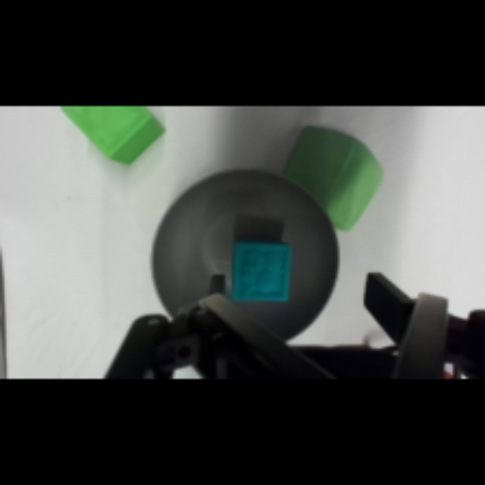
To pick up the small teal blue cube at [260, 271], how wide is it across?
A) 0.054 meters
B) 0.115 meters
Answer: A
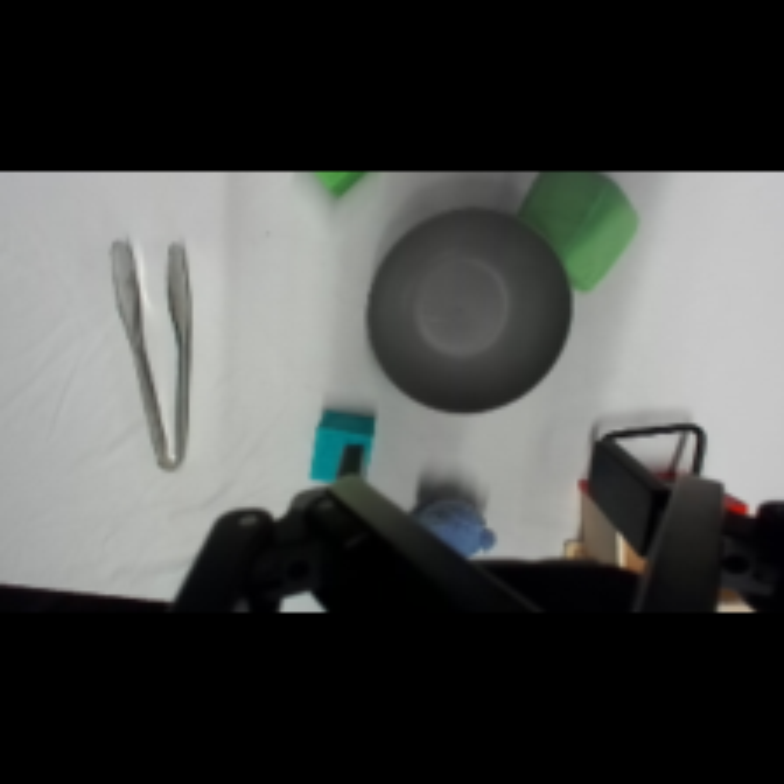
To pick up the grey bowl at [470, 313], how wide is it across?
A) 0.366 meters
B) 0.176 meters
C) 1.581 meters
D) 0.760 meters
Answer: B
